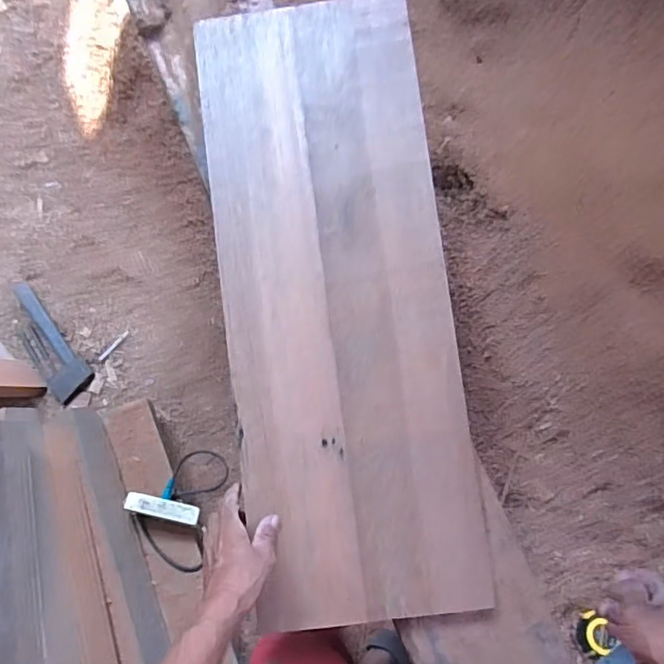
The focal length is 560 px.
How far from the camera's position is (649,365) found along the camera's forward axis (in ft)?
2.73

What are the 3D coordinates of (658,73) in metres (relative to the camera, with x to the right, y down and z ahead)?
(0.446, -0.341, 0.871)

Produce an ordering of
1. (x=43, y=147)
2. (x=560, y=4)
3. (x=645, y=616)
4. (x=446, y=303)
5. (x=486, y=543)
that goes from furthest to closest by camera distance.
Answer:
(x=43, y=147) > (x=560, y=4) > (x=446, y=303) > (x=486, y=543) > (x=645, y=616)

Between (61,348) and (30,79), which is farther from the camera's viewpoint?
(30,79)

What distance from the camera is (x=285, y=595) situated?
2.025 feet

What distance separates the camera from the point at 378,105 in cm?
77.5

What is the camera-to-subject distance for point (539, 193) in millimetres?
888

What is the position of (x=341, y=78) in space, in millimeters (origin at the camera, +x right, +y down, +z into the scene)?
(10, -312, 785)

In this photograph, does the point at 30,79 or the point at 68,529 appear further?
the point at 30,79

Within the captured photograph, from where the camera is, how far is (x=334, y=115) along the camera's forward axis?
774 millimetres

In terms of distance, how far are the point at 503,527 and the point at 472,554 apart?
0.183ft

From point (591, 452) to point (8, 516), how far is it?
0.99 meters

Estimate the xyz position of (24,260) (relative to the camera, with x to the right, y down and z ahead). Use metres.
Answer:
(-0.831, -0.179, 1.527)

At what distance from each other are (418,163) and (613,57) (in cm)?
38.9

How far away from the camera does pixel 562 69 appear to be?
0.95m

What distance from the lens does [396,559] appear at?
2.072ft

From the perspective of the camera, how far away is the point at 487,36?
1015mm

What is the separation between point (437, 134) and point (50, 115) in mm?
1163

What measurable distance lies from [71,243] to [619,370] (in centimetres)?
132.9

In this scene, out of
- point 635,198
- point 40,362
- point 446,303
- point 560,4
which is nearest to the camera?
point 446,303

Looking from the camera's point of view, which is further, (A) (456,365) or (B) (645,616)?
(A) (456,365)

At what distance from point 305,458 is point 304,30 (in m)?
0.55

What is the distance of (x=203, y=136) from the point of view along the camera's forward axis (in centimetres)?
77.2
